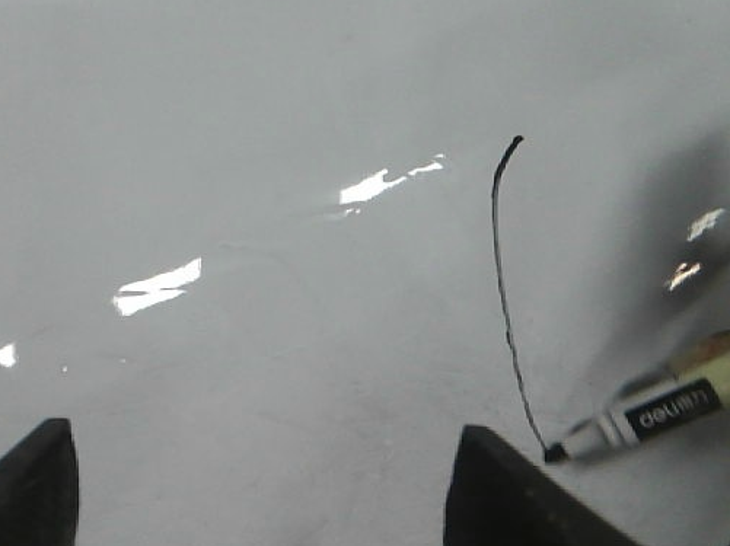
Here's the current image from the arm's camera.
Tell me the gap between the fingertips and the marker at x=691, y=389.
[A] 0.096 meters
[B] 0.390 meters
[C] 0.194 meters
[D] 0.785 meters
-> C
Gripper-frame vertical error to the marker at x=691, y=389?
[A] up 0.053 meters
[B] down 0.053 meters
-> B
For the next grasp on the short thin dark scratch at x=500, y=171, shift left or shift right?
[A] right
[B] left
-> A
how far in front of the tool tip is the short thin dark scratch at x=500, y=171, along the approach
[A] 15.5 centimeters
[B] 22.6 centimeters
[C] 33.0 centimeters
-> A
